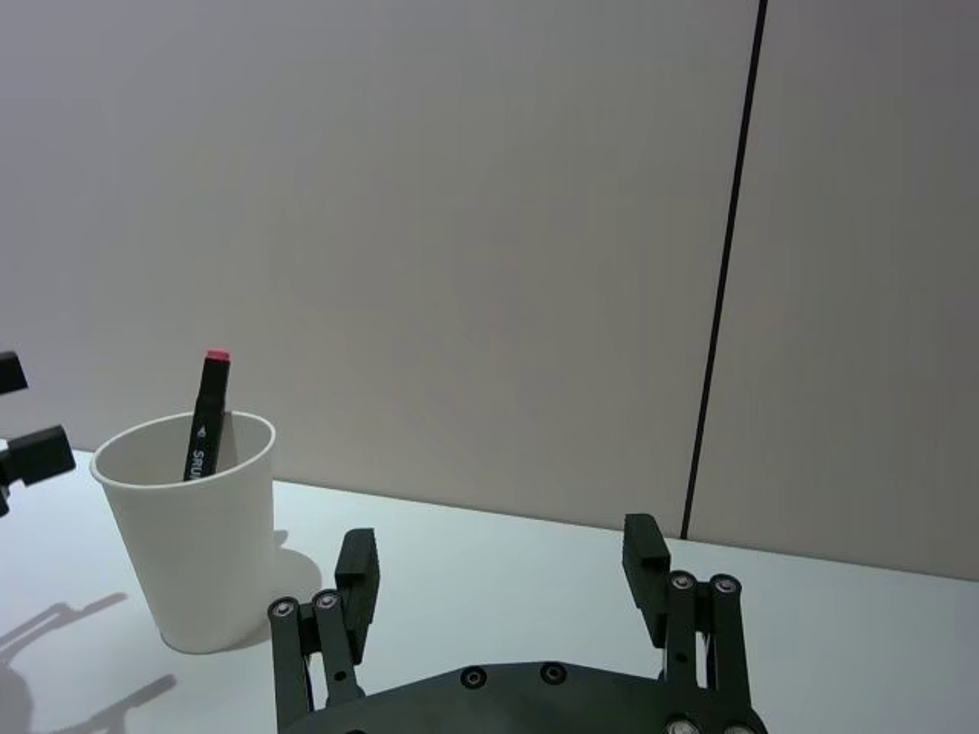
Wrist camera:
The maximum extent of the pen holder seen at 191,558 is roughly 13.2 cm.
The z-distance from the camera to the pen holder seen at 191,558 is 30.2 cm.
